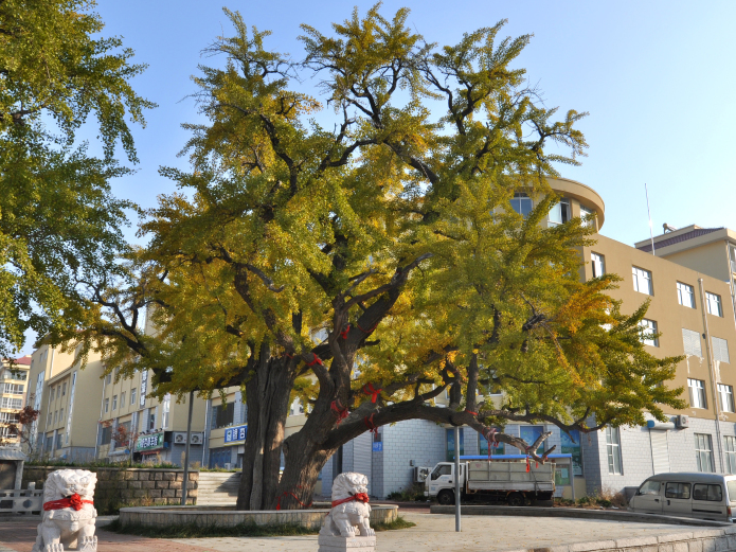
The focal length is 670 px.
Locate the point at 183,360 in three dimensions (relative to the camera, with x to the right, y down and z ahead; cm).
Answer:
(-353, 164, 1288)

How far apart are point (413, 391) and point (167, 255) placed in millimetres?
6766

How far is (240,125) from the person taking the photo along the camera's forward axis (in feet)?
39.2

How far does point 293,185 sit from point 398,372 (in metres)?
5.41

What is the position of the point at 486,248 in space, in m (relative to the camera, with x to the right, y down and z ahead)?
(1.72, -0.40, 9.58)

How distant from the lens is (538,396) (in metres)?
12.8

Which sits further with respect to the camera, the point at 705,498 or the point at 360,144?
the point at 705,498

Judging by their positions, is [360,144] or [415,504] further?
[415,504]

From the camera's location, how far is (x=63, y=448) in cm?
6420

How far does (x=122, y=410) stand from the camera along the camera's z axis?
58.0 metres

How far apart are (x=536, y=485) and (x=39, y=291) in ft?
71.5

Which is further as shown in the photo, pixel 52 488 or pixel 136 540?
pixel 136 540

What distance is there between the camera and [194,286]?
12.9 metres

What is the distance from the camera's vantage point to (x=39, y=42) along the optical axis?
9.06 meters

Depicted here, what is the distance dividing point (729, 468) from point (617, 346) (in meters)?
28.4

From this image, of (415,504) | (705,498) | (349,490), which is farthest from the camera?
(415,504)

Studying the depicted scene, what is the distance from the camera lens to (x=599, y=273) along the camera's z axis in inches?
1194

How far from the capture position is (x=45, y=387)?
2874 inches

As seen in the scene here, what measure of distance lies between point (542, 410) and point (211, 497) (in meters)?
13.7

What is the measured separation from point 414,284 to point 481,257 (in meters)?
2.26

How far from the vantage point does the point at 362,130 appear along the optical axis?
12.6 meters

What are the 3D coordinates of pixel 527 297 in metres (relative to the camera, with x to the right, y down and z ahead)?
(2.32, 0.31, 9.53)

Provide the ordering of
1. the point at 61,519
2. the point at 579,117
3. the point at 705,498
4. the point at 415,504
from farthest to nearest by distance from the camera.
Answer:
the point at 415,504 → the point at 705,498 → the point at 579,117 → the point at 61,519
